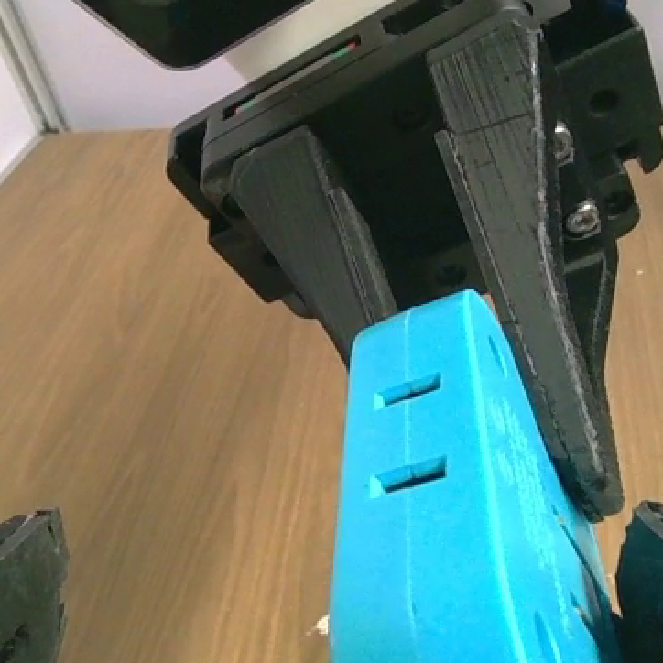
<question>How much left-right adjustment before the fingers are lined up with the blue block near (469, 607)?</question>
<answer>0.4 inches to the right</answer>
